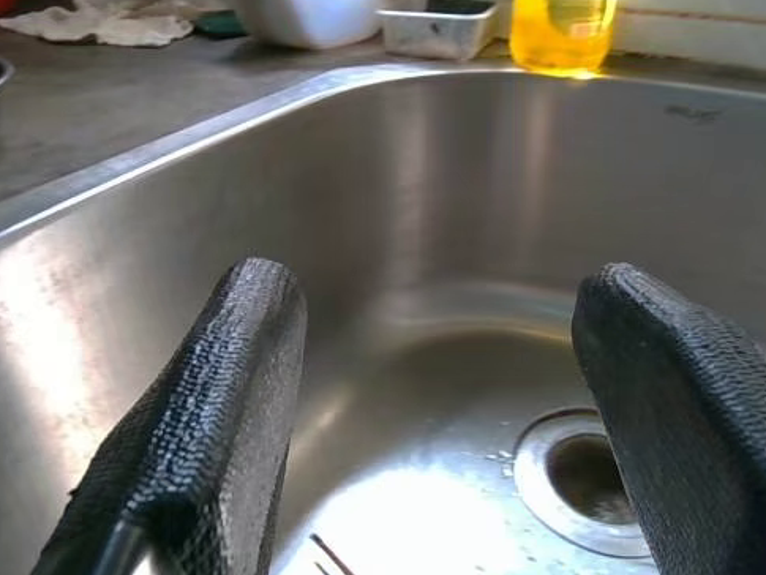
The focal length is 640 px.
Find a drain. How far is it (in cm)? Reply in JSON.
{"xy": [585, 479], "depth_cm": 38.3}
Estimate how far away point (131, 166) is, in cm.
28.8
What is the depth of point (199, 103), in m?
0.371
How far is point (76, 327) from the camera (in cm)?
25.8
